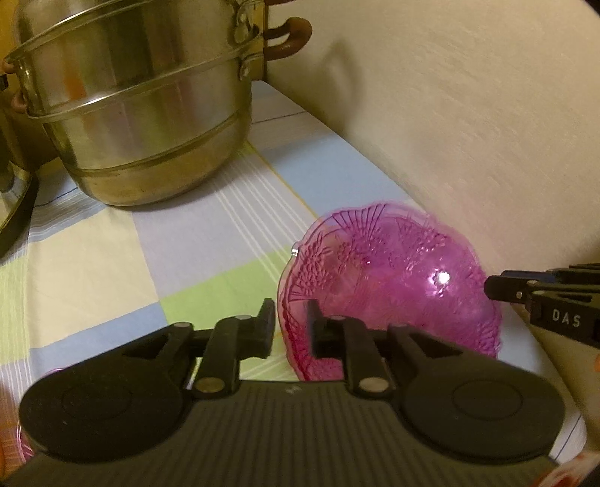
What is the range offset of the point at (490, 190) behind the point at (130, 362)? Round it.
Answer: 16 cm
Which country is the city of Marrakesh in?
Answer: Morocco
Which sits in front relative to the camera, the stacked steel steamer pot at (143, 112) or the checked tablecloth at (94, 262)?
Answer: the stacked steel steamer pot
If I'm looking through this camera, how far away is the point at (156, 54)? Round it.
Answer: 17 cm
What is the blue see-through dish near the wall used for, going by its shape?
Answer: It's pink, not blue; probably for serving food.
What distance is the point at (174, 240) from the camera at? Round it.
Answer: 26 cm
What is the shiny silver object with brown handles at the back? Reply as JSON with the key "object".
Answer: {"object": "stacked metal steamer pot"}
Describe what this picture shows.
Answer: A robot gripper reaches over a table with a checked pastel cloth, where a pink translucent dish lies near a pale wall and a stacked metal pot stands behind it.
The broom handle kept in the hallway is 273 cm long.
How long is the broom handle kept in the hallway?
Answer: 273 cm
